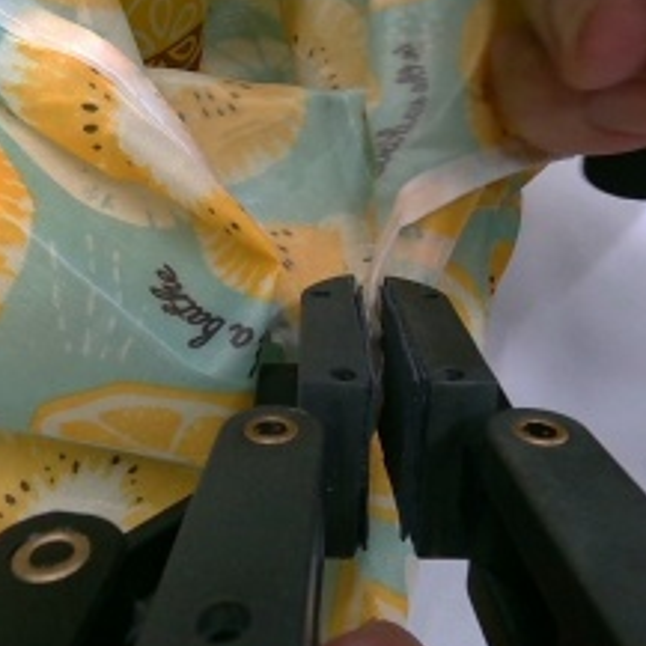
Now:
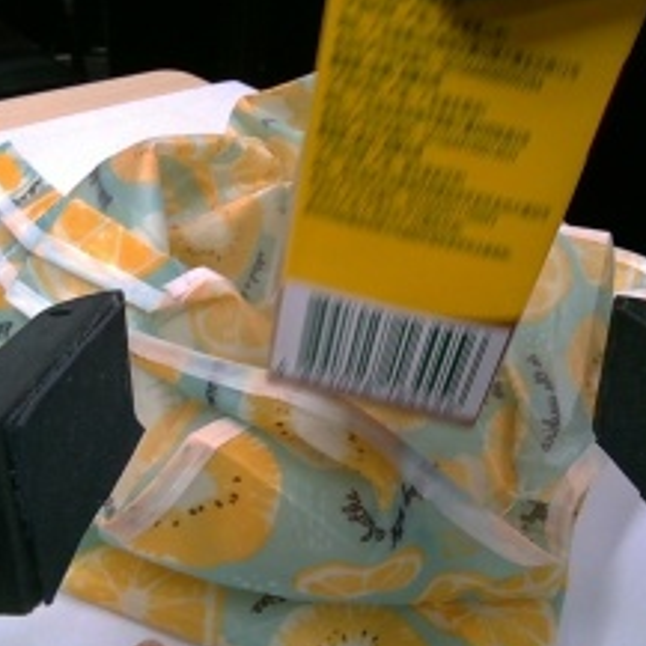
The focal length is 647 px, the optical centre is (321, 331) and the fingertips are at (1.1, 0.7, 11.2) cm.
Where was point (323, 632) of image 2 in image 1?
[37, 458]
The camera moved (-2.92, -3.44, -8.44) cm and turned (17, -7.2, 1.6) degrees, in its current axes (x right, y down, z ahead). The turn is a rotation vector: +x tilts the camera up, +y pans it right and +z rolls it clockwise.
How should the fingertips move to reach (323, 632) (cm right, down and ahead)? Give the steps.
Match in image 1: (37, 458)
Lens distortion: small
Without the rotation = (37, 458) rotated by (-17, 7.2, -1.6) degrees = (111, 672)
Disparity in x = 111 - 323 = -212 px
Pixels from centre = 111 - 321 = -210 px
Depth = (focal length * move right - pixels from centre * move ahead) / disparity = (647 * (-2.92) - (-210) * (-8.44)) / (-212) = (-1889.24 - 1772.4) / (-212) = -3661.64 / (-212) = 17.3 cm
Right of the camera = (x - centre x) * depth / focal length = (323 - 321) * 17.3 / 647 = 0.1 cm
Down from the camera = (y - centre y) * depth / focal length = (632 - 331) * 17.3 / 647 = 8.0 cm
Offset = (right, down, depth) - fingertips = (0.1, 8.0, 17.3) - (1.1, 0.7, 11.2) = (-1.0, 7.3, 6.1) cm
Would the fingertips close on that exact spot? no
